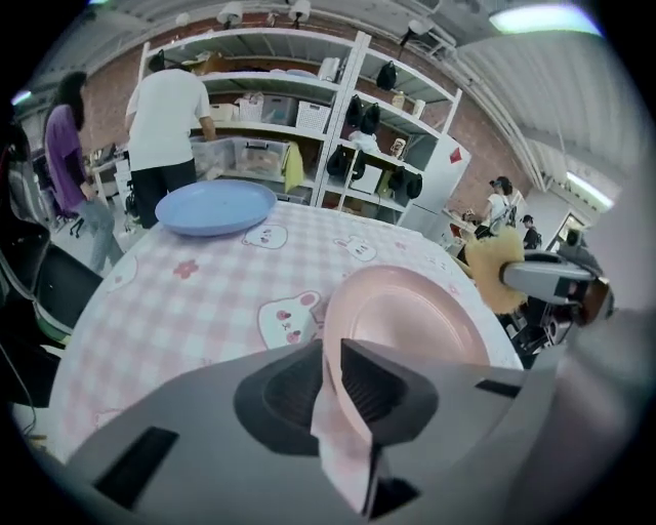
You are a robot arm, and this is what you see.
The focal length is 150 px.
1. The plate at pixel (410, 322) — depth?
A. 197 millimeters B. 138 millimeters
A
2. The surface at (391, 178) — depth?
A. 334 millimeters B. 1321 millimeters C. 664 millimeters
B
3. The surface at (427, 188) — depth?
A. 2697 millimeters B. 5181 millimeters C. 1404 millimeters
C
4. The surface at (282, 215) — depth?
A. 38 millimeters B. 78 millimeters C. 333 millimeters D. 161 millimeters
C
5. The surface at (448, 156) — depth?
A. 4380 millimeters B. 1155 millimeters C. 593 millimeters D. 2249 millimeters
B
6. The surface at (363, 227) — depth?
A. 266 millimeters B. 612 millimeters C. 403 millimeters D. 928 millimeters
C
